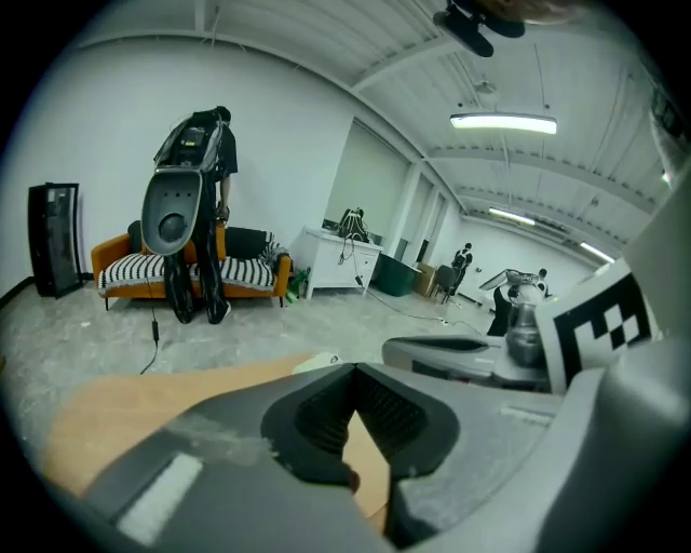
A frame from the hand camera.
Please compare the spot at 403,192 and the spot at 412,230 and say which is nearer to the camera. spot at 403,192
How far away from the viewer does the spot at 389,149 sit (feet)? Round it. 8
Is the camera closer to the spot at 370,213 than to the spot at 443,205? Yes.
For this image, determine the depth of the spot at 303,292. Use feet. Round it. 6
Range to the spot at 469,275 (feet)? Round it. 15
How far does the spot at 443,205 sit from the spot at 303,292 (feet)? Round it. 14
